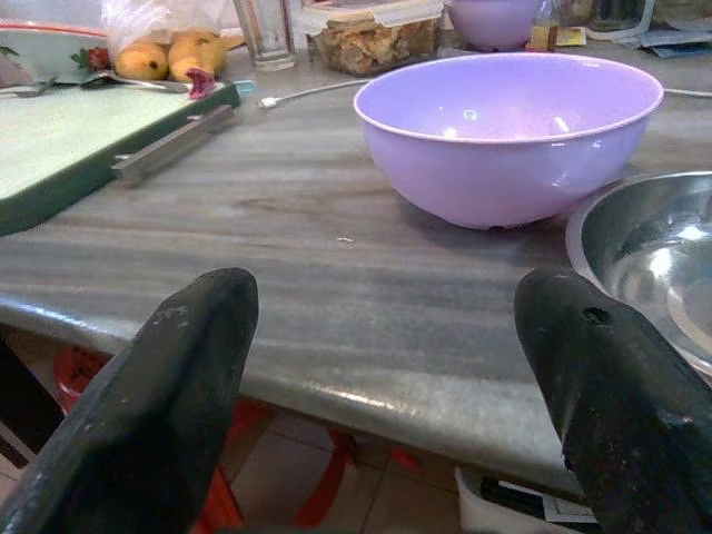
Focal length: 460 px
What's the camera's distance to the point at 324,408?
17.2 cm
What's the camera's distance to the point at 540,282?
9.3 cm
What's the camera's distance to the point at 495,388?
16.1 cm
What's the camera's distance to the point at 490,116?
28.4 cm
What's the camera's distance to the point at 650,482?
6.0 cm
